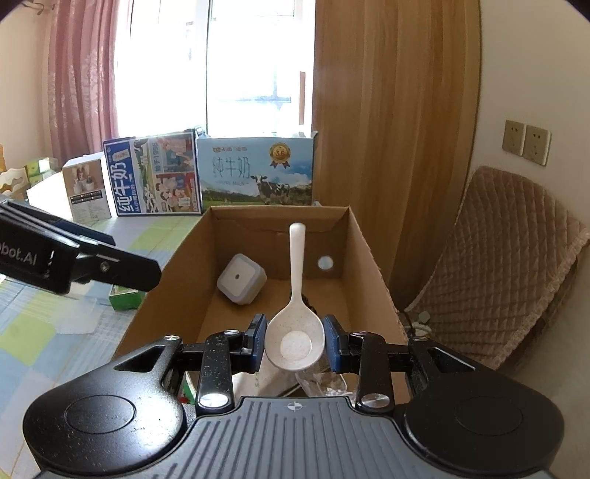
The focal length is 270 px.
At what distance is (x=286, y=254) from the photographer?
0.418 m

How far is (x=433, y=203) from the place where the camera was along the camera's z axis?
71.3 centimetres

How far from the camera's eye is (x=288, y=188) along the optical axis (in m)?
0.589

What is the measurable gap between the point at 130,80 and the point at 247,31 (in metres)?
0.772

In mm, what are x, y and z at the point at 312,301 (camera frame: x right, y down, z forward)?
(32, 80, 397)

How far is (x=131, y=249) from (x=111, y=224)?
175mm

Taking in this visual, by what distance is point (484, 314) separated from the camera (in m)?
0.499

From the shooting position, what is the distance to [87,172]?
56.4 centimetres

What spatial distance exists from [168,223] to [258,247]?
323mm

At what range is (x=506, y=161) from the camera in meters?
0.498

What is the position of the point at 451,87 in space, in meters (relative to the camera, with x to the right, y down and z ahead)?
(0.427, -0.424, 0.539)

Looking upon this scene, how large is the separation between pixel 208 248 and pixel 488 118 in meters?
0.746

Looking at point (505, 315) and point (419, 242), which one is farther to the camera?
point (419, 242)

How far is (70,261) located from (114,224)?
58.9 cm

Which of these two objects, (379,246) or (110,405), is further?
(379,246)

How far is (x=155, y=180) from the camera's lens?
0.607 meters

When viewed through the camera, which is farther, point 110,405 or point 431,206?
point 431,206

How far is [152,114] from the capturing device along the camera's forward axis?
137.1 centimetres

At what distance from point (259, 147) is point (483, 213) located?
0.549 m

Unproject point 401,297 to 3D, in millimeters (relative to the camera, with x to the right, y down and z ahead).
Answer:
(391, 176, 902)

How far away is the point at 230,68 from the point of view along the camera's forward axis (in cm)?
137.6

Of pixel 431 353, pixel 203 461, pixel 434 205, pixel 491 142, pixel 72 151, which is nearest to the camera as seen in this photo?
pixel 203 461

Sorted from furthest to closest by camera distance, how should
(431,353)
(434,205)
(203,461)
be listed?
(434,205) → (431,353) → (203,461)
